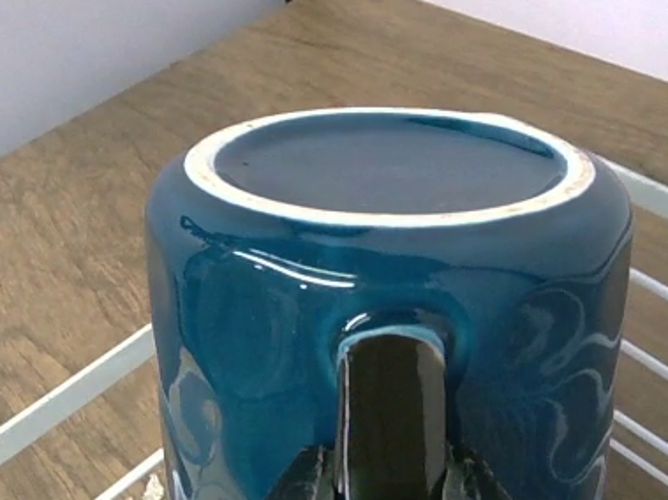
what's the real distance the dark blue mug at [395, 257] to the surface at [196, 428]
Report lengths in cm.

4.2 centimeters or so.

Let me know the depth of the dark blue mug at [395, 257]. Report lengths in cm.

It's 9.1 centimeters away.

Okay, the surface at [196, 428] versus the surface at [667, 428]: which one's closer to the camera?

the surface at [196, 428]

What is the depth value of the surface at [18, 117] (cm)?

60.0 centimeters, roughly.

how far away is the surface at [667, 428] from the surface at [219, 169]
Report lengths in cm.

It's about 22.4 centimeters.

